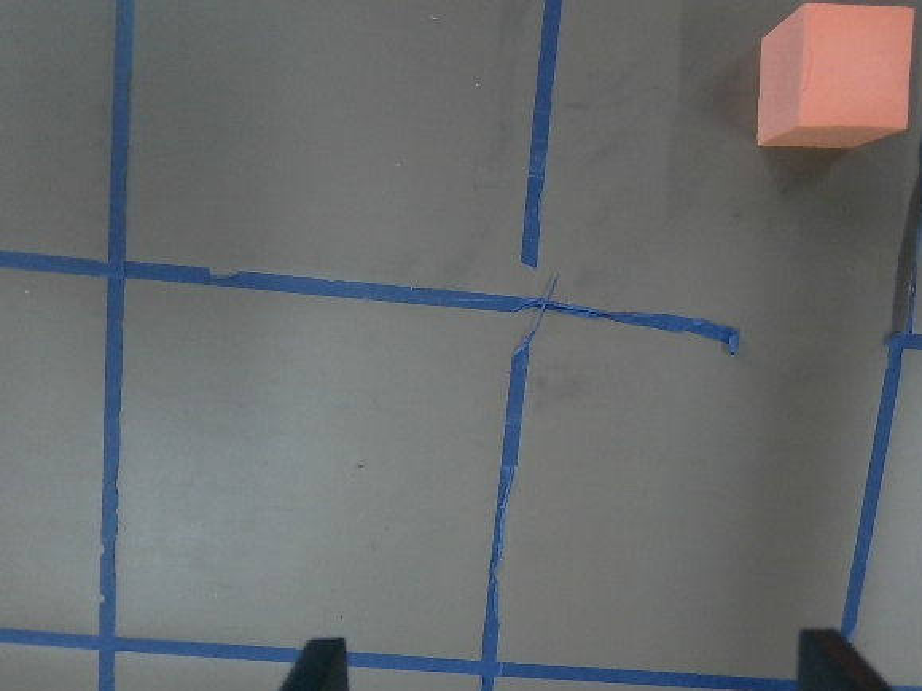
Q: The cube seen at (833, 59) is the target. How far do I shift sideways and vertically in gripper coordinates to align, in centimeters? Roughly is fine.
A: You'd move 15 cm to the right and 20 cm up.
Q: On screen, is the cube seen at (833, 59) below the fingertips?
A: No.
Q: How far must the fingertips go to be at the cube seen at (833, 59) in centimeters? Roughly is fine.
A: Something like 35 cm.
